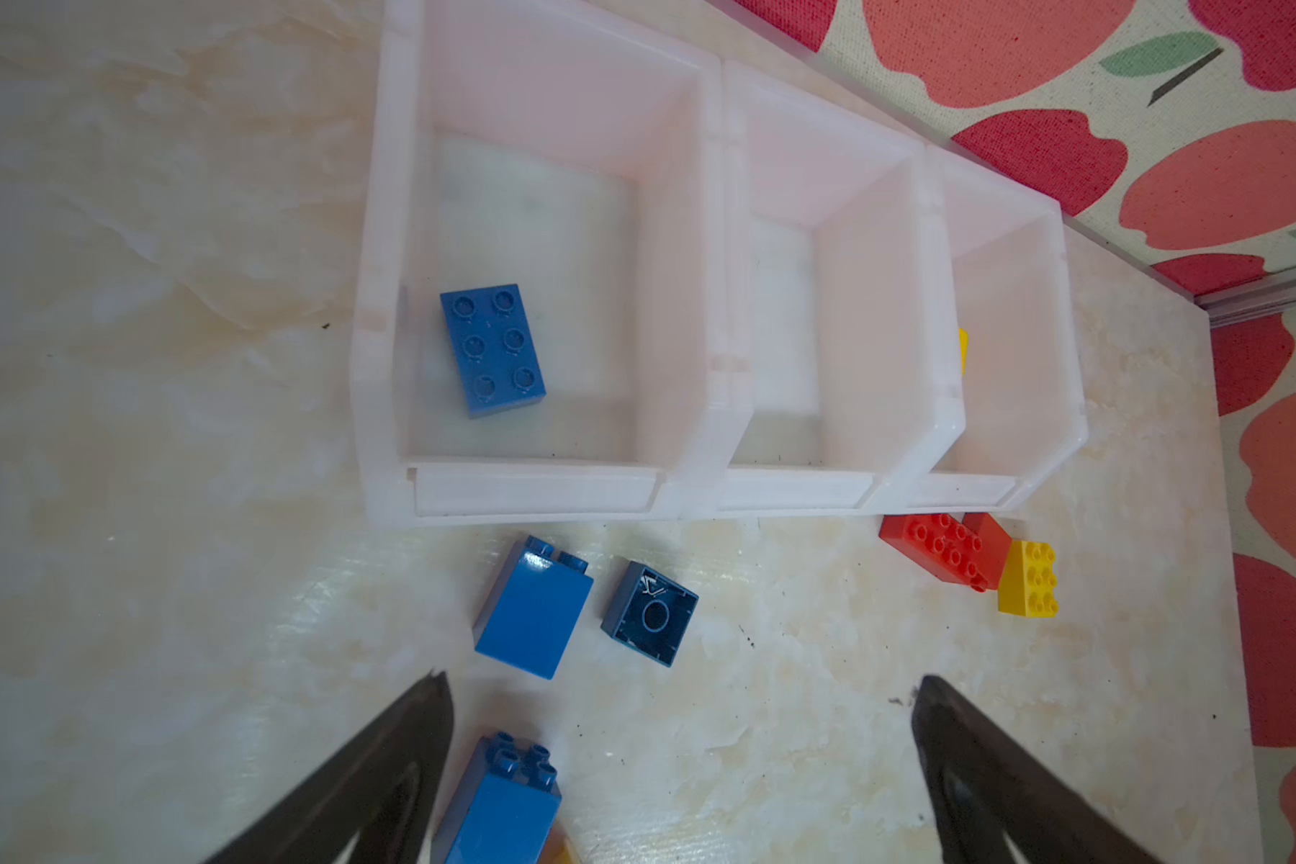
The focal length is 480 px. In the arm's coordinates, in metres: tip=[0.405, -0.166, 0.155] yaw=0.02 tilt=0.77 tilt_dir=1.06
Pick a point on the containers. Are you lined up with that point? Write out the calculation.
Containers: at (540, 491)
Where the gripper would land if it went straight down: (565, 607)
Offset right in the image ≈ -0.013 m
Offset up in the image ≈ 0.042 m
Image right, in the arm's axes = (cos(yaw), sin(yaw)) = (cos(0.02), sin(0.02)) = (1.000, 0.020)
Image up, in the arm's axes = (-sin(yaw), cos(yaw)) = (-0.020, 1.000)
Move = offset right · image right + offset up · image up = -0.013 · (1.000, 0.020) + 0.042 · (-0.020, 1.000) = (-0.014, 0.042) m
Target = tip + move = (0.405, -0.166) + (-0.014, 0.042) = (0.391, -0.124) m
Distance to move = √((-0.014)² + 0.042²) = 0.044 m
Lined up (within 0.02 m)? 0.044 ≥ 0.02, so no
